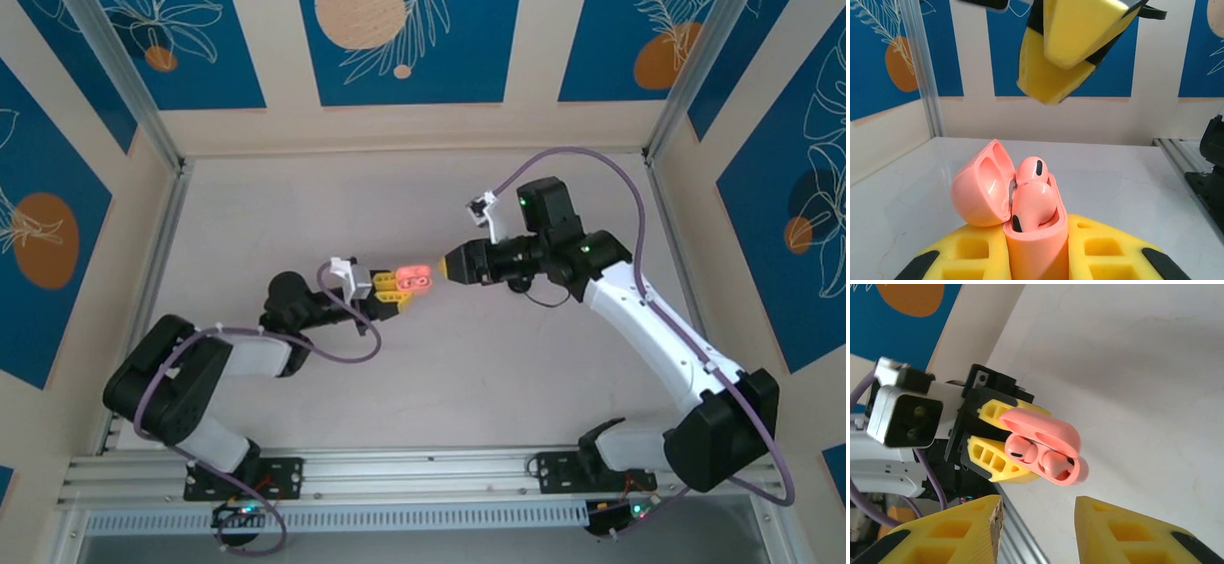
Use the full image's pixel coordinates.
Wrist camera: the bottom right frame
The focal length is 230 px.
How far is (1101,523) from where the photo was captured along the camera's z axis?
6.7 cm

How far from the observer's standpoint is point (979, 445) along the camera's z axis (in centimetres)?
18.7

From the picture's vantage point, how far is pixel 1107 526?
67 mm

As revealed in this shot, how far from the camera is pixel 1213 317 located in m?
0.289

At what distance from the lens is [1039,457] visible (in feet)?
0.492

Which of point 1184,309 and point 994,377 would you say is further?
point 1184,309

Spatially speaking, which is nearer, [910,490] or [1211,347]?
[1211,347]

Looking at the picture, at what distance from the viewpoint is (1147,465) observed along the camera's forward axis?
30.3 centimetres

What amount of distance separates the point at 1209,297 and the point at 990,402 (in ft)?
1.057

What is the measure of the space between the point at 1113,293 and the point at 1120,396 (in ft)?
0.660

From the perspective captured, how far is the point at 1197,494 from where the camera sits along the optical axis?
0.259 m

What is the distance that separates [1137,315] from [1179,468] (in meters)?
0.246

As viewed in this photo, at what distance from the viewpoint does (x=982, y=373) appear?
21.2 cm

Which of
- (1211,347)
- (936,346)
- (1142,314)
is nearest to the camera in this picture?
(1211,347)

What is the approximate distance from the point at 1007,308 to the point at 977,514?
2.436 ft

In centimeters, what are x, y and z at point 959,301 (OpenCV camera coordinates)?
(-20.7, -33.7, 62.4)

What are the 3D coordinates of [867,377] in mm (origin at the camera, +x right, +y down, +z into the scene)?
(-145, -40, 196)
